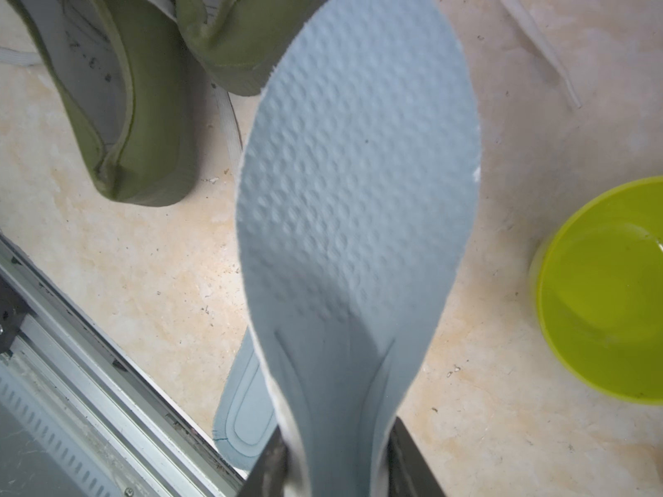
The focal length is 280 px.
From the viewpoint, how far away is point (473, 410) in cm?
20.9

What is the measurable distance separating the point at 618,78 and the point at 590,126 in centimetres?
3.0

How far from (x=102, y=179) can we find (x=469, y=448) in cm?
32.5

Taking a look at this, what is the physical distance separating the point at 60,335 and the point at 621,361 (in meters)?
0.486

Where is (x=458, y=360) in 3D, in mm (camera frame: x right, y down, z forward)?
(99, 82, 210)

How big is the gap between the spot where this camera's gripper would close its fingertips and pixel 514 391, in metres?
0.179

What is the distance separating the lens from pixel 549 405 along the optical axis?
19.5 cm

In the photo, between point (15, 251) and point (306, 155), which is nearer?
point (306, 155)

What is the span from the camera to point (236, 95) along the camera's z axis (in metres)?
0.234

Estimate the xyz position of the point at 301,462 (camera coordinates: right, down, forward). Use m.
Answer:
(-0.008, 0.052, 0.070)

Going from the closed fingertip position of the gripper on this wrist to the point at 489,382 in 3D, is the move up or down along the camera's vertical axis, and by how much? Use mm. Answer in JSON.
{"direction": "down", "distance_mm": 41}

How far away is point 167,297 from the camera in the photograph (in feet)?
0.894

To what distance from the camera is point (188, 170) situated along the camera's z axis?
0.796ft

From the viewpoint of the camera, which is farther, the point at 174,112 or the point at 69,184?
the point at 69,184

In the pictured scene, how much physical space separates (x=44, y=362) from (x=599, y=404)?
0.514 m

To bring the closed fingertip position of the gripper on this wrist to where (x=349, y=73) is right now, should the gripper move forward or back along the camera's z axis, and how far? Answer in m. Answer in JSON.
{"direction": "back", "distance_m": 0.022}

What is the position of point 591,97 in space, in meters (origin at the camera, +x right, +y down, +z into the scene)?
(0.173, -0.093, 0.183)

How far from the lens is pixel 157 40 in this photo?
0.207m

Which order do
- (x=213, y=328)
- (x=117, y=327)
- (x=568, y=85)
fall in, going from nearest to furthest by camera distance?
(x=568, y=85)
(x=213, y=328)
(x=117, y=327)

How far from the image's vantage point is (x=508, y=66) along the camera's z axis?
0.637 ft

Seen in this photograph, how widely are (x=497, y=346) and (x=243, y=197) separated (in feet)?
0.699

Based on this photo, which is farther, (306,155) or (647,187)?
(647,187)

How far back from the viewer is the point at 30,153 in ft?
0.993

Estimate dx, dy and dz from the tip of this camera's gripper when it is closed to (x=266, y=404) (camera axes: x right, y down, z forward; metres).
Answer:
(-0.063, 0.077, 0.155)

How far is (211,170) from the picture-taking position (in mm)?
254

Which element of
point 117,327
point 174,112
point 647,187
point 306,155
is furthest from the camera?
point 117,327

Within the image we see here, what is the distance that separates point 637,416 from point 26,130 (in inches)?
22.94
